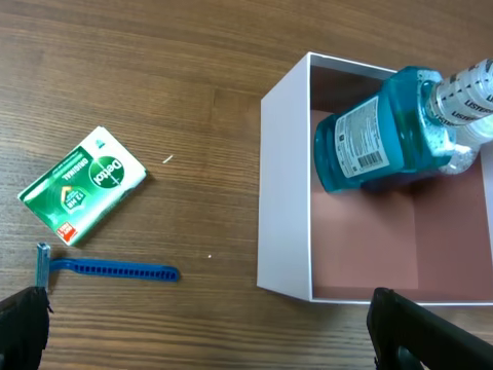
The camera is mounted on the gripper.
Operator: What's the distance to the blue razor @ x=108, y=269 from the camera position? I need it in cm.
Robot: 27.9 cm
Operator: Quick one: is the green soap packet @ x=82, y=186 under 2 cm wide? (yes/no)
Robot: no
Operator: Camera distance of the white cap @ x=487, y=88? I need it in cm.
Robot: 18.5 cm
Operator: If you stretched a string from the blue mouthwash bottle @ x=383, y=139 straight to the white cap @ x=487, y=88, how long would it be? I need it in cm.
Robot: 7.6 cm
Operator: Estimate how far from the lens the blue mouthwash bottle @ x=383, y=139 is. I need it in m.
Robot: 0.255 m
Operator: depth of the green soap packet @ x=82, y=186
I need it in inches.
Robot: 10.4 in
